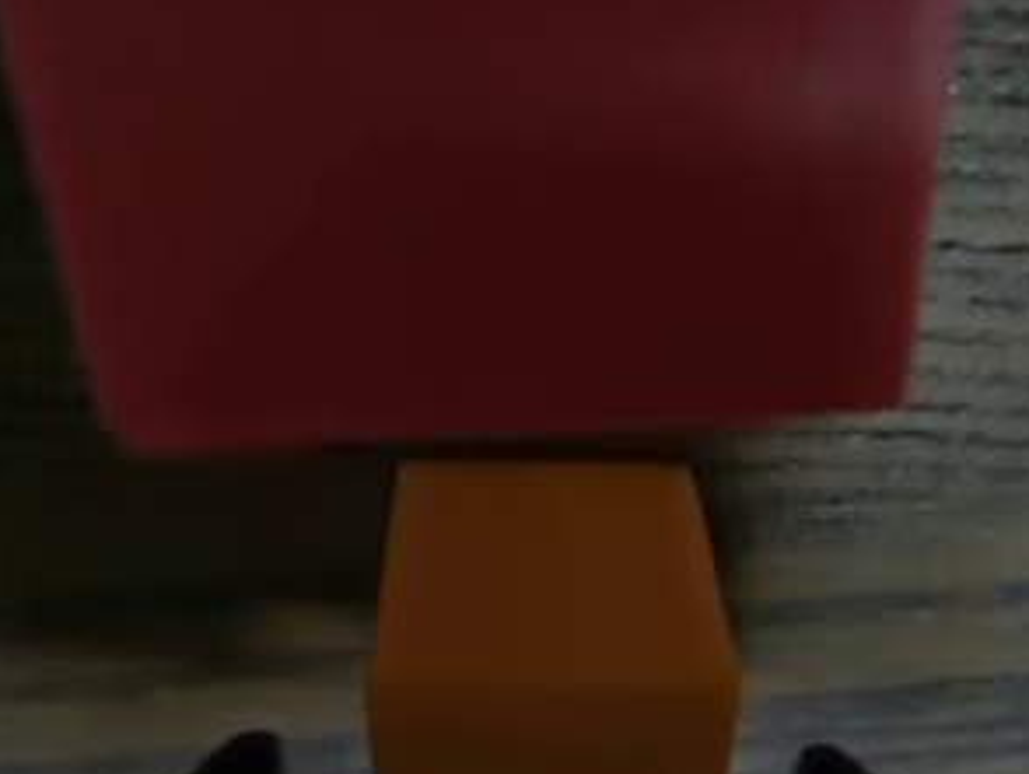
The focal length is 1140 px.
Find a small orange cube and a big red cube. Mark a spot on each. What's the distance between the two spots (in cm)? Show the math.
Small orange cube: pixel (547, 688), depth ≈ 7.6 cm
Big red cube: pixel (474, 75), depth ≈ 6.2 cm
Offset in the image plane ≈ 3.7 cm
Depth offset = 7.6 − 6.2 = 1.4 cm
Distance = √(offset in the image plane² + depth offset²) = √(3.7² + 1.4²) = 4.0 cm
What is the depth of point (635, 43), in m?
0.06
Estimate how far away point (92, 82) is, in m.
0.06
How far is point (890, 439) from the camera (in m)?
0.10
